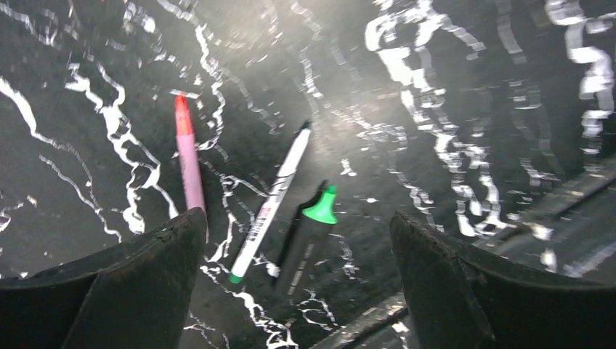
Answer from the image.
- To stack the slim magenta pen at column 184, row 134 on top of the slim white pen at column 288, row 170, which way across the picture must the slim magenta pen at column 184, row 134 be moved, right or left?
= right
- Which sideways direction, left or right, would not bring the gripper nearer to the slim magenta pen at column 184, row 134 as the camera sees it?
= right
